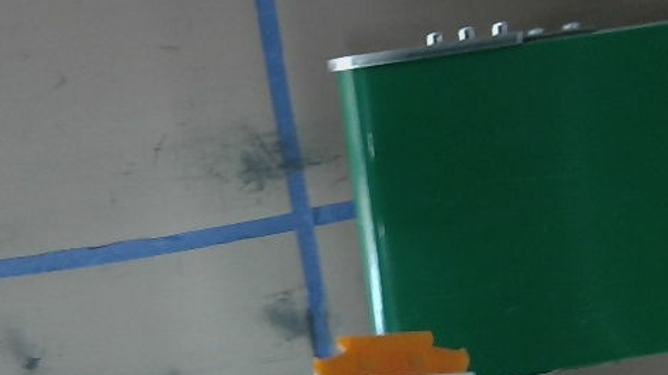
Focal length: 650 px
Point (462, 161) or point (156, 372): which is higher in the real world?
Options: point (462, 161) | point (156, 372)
point (462, 161)
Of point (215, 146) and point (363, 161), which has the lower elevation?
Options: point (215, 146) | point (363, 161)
point (215, 146)
